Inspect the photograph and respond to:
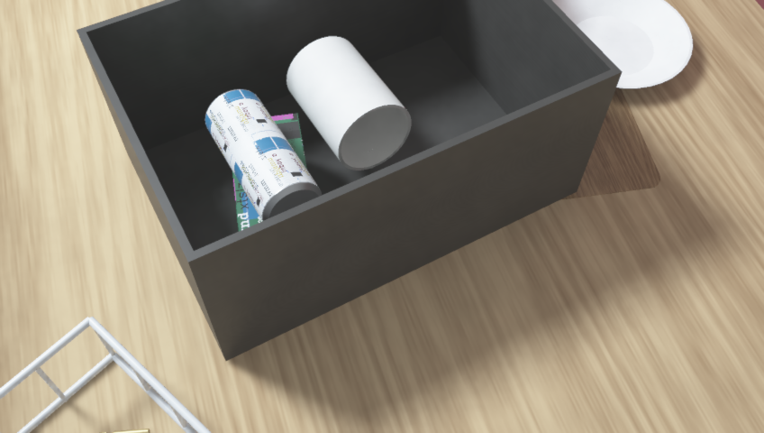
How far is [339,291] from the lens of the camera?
68.8cm

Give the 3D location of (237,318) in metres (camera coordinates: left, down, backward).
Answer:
(0.117, 0.083, -0.632)

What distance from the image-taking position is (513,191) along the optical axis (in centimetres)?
71.1

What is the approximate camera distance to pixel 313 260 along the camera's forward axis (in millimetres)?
622

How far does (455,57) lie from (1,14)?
1.756 ft

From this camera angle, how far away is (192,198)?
30.36 inches

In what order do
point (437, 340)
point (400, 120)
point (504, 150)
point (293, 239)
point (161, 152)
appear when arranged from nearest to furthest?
point (293, 239)
point (504, 150)
point (437, 340)
point (400, 120)
point (161, 152)

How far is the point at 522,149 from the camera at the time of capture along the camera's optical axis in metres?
0.658

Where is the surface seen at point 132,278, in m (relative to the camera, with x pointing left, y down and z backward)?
(0.231, 0.057, -0.724)

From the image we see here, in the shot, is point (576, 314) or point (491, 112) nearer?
point (576, 314)

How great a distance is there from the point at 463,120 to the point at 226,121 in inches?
10.89

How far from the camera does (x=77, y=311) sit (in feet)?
2.311

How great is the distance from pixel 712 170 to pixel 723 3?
265 millimetres

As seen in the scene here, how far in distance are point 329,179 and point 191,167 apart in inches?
5.56

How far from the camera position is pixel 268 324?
0.667 m

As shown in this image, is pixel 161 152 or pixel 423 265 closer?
pixel 423 265

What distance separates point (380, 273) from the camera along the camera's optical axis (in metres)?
0.702
